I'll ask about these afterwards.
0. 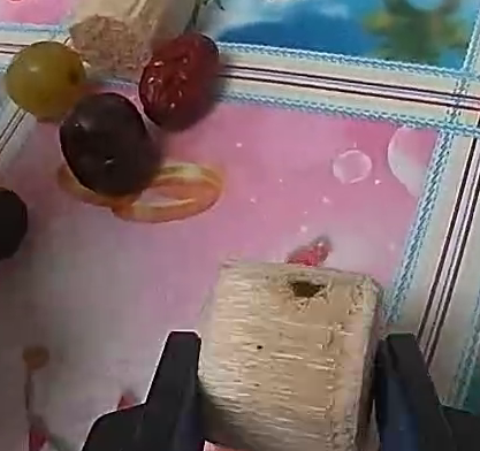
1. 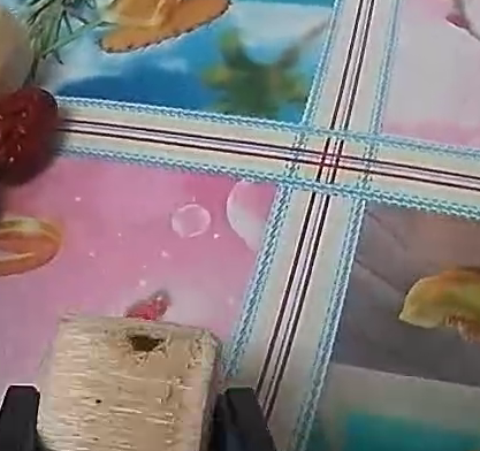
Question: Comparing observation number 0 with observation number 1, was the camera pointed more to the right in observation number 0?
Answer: no

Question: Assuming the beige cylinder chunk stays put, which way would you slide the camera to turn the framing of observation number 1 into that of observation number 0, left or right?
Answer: left

